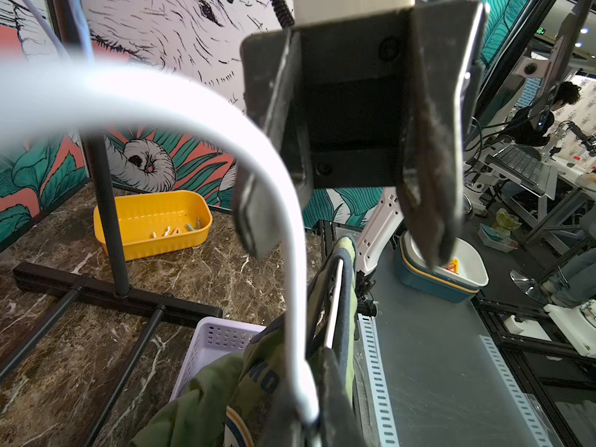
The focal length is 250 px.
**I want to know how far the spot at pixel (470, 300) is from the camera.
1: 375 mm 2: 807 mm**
2: 807 mm

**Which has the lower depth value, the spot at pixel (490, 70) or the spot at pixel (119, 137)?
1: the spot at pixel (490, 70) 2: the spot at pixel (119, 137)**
1: the spot at pixel (490, 70)

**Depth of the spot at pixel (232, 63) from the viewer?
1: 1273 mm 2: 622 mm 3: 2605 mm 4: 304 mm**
2: 622 mm

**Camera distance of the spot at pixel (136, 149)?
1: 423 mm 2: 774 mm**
2: 774 mm

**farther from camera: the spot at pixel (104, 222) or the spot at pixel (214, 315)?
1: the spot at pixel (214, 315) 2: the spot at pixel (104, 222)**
1: the spot at pixel (214, 315)

